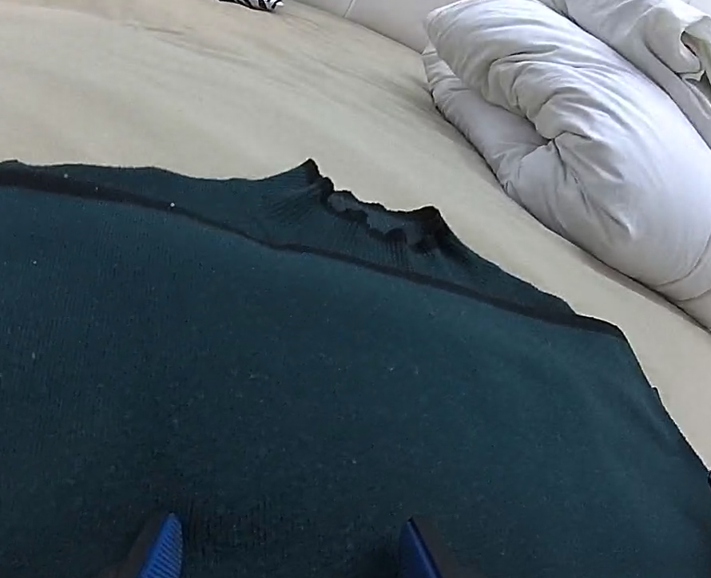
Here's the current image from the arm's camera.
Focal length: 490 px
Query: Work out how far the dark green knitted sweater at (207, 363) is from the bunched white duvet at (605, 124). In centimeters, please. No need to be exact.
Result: About 52 cm
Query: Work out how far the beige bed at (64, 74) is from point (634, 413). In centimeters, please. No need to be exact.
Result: About 45 cm
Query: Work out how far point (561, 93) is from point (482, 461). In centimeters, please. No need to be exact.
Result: About 51 cm
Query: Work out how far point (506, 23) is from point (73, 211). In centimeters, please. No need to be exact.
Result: About 65 cm
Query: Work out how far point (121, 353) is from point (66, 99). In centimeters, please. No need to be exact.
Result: About 22 cm
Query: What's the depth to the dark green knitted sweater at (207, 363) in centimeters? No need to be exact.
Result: About 14 cm
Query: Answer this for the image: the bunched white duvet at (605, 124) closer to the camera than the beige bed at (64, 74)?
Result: No
